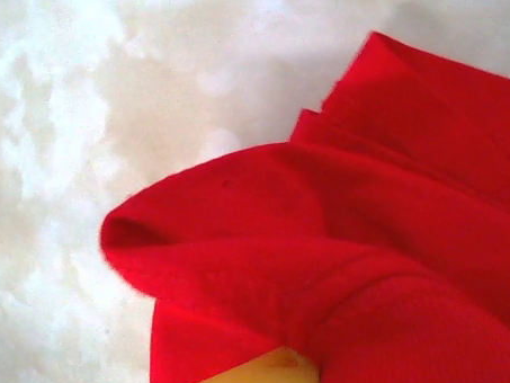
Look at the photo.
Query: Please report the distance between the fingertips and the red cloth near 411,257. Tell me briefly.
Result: From the fingertips, the distance to the red cloth near 411,257 comes to 2.9 centimeters.
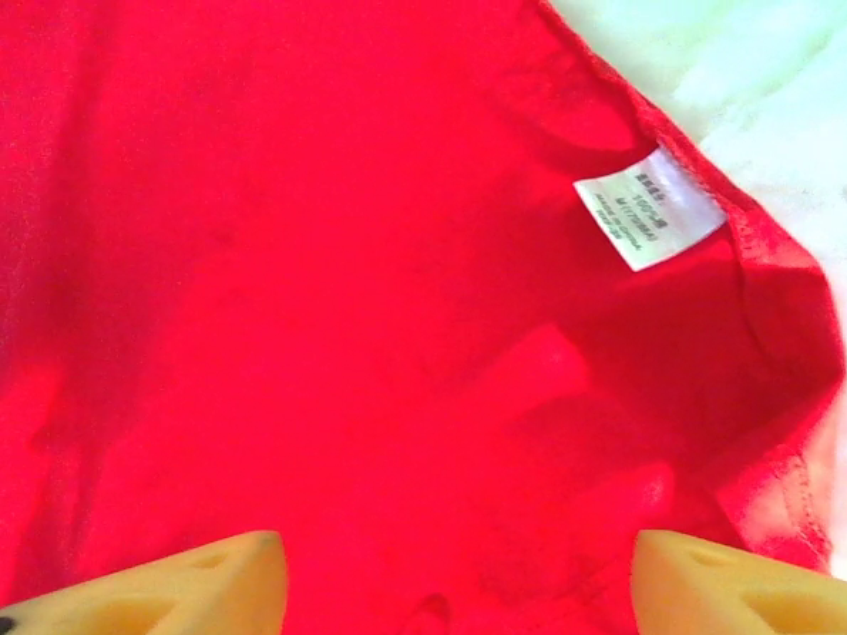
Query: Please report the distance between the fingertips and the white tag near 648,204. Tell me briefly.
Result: From the fingertips, the distance to the white tag near 648,204 comes to 11.5 centimeters.
